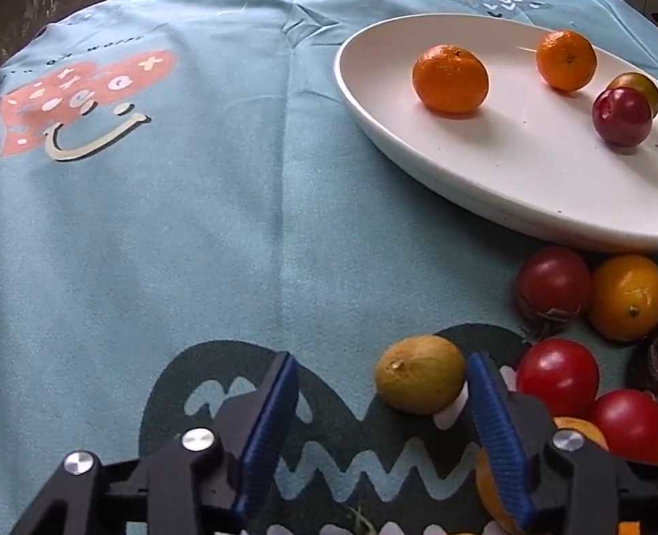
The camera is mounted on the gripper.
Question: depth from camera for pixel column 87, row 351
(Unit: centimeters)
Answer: Around 13.8 cm.

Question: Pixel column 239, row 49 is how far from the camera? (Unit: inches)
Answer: Around 11.0 in.

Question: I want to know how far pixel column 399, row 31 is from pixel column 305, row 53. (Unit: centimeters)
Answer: Around 7.0 cm.

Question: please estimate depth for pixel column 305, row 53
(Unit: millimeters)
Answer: Around 278 mm.

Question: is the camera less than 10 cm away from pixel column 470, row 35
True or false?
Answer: False.

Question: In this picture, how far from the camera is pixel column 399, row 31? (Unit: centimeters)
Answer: Around 25.9 cm.

